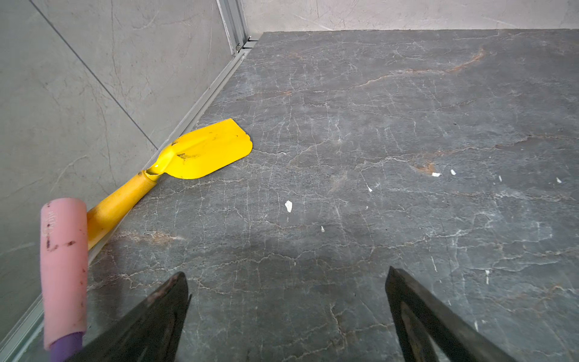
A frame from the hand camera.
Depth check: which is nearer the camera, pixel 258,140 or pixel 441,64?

pixel 258,140

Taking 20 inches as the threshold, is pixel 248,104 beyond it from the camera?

no

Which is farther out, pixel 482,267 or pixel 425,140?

pixel 425,140

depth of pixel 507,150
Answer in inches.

7.0

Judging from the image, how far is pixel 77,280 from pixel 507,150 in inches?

13.7

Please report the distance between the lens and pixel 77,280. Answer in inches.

5.3

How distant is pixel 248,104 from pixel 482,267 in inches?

10.3

